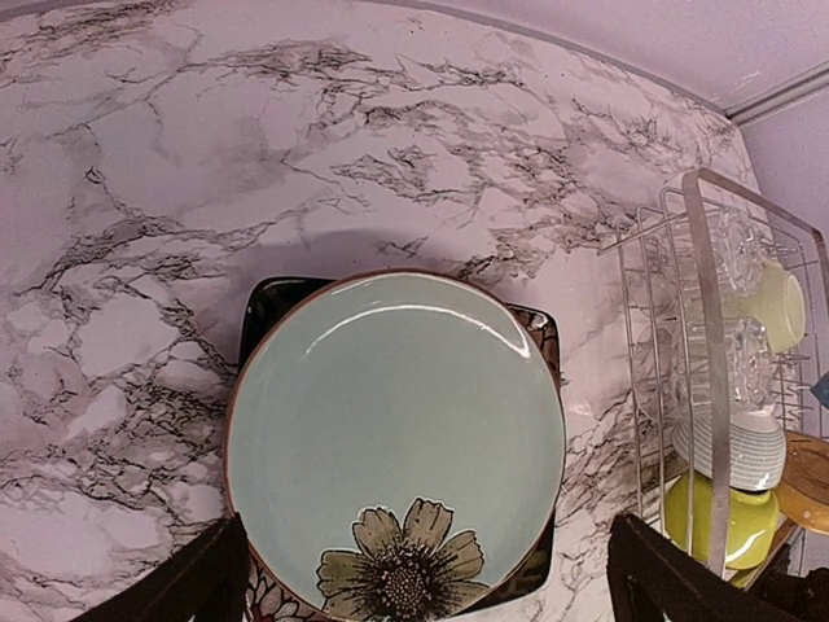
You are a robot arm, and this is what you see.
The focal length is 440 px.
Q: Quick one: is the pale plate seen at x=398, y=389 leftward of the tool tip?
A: yes
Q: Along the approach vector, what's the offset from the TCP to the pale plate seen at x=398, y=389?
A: about 5.2 in
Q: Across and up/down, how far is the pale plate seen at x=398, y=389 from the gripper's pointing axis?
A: 0.6 in to the left and 1.6 in down
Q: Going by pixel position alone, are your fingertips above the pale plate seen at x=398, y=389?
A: no
